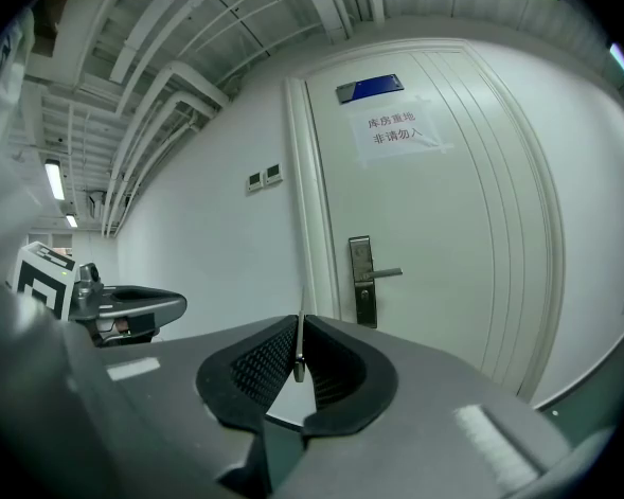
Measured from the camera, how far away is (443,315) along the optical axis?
432 mm

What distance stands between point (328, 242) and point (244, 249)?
41.2 cm

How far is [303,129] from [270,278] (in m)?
0.654

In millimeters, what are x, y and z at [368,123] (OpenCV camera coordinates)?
(218, -474, 493)

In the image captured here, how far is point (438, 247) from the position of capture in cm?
43.8

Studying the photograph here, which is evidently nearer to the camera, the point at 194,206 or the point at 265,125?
the point at 265,125

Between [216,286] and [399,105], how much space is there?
1.224 metres

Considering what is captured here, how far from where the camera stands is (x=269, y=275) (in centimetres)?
67.2

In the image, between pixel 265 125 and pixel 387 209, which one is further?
pixel 265 125

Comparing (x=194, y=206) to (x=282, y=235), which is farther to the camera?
(x=194, y=206)

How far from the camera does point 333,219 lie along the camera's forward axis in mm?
563

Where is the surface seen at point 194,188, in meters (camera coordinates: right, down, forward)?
(-0.807, -0.420, 0.899)

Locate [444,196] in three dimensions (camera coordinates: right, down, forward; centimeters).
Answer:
(43.0, -16.6, 42.1)

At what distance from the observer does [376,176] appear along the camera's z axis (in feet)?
1.638

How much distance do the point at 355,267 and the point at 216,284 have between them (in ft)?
2.468

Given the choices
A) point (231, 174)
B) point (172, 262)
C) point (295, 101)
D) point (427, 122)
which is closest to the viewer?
point (427, 122)

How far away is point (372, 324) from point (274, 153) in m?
0.806

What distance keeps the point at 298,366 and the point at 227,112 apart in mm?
1349

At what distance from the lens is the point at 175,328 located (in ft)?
3.641

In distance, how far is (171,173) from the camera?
1087 millimetres

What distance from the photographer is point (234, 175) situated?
0.744 metres

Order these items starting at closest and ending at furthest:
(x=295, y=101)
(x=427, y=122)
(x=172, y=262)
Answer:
1. (x=427, y=122)
2. (x=295, y=101)
3. (x=172, y=262)

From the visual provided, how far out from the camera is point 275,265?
2.158 ft
